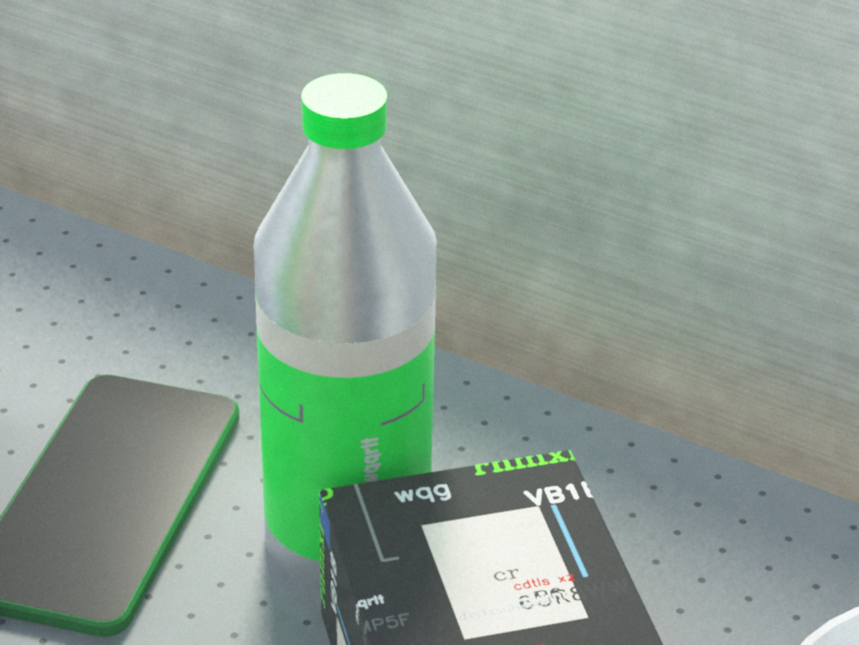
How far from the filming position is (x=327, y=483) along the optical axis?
2.744ft

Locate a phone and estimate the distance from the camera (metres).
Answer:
(108, 502), 0.898 metres

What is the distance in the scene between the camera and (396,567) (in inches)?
30.92

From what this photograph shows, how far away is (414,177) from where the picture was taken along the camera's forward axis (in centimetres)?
104.5

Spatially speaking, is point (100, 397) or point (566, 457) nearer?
point (566, 457)

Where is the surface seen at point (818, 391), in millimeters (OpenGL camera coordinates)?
(176, -31, -986)

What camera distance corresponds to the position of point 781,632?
2.808 ft

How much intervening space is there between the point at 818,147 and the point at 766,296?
8.5cm

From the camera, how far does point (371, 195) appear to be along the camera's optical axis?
77.8 centimetres

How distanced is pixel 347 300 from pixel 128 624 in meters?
0.168

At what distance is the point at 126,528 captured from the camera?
2.905 ft

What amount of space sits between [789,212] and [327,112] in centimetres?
26.5

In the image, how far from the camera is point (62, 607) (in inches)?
33.42

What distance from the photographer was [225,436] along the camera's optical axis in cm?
93.6

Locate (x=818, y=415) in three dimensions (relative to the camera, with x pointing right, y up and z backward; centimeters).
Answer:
(17.7, -4.2, -99.4)

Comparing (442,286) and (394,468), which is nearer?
(394,468)

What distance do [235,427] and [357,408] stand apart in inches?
5.88

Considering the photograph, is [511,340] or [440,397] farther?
[511,340]
